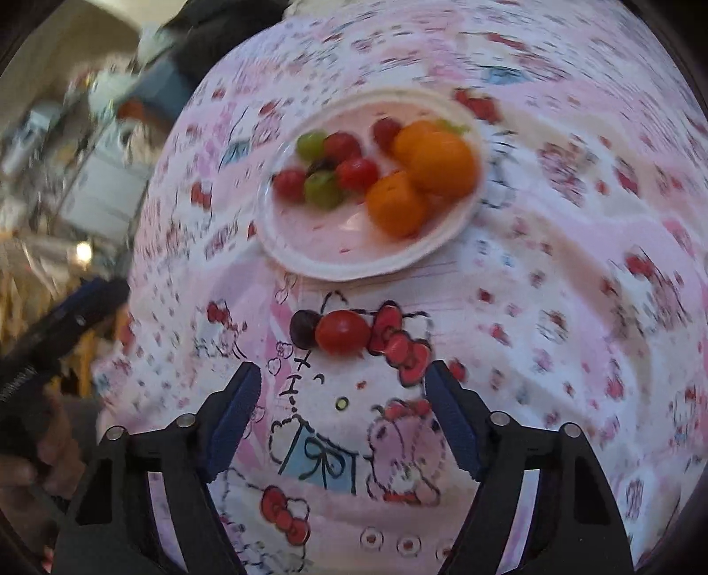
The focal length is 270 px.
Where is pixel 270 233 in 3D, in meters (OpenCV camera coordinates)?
(-0.059, -0.050, 0.215)

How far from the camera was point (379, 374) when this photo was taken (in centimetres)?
15.7

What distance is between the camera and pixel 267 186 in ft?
0.772

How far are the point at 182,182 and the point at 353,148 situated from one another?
0.261m

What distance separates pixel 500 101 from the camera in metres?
0.153

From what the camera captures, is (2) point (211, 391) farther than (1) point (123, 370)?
No

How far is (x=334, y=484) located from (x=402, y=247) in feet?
0.510

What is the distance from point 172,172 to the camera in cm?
32.8

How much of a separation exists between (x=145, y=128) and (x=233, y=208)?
26.90 inches

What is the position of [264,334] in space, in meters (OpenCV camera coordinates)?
(-0.061, 0.032, 0.207)

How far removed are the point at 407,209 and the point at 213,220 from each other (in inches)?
9.37

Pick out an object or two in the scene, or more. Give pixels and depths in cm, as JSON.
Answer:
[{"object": "loose red cherry tomato", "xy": [343, 332], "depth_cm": 16.2}, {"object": "dark grape", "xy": [303, 328], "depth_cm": 18.4}, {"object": "white plate", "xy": [310, 248], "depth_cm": 20.9}]

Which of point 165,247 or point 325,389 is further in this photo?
point 165,247

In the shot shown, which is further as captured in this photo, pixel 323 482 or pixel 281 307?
pixel 281 307

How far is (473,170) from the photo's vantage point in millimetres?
137

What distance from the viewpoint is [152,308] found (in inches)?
10.49

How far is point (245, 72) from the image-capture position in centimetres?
35.8

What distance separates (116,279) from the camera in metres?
0.118
